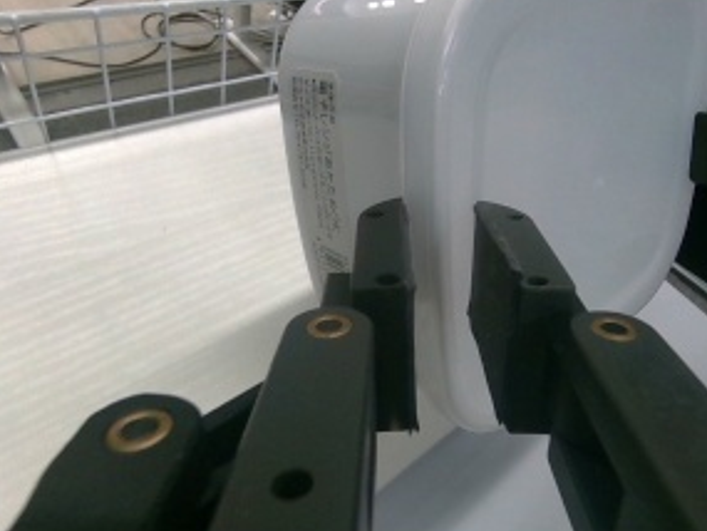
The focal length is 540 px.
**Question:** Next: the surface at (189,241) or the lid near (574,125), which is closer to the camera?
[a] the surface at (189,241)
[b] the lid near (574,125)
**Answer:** [b] the lid near (574,125)

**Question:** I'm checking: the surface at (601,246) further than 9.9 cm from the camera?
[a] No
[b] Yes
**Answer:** [b] Yes

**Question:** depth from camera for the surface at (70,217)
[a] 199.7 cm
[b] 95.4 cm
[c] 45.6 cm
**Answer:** [c] 45.6 cm

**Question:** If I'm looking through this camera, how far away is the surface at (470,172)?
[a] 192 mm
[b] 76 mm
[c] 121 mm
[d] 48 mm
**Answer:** [c] 121 mm

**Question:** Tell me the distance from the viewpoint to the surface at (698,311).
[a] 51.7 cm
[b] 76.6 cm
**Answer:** [a] 51.7 cm

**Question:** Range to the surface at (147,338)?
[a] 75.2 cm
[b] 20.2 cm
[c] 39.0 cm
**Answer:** [c] 39.0 cm

